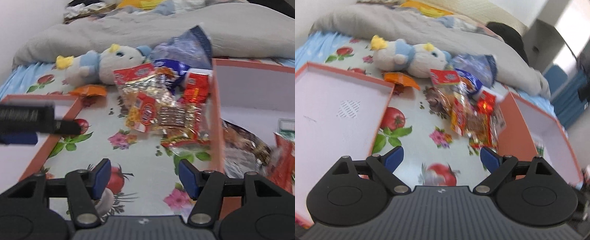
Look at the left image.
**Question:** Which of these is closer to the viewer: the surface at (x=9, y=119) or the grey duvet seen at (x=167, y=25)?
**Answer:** The surface at (x=9, y=119)

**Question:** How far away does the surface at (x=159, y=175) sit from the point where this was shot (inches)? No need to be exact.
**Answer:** 12 in

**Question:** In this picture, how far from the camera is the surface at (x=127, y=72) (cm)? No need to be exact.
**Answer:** 47 cm

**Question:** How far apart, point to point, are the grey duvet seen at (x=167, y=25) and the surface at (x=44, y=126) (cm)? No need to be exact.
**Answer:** 71 cm

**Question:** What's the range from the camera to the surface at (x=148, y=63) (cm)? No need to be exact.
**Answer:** 49 cm

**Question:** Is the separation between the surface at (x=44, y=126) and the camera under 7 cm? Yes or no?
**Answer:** No

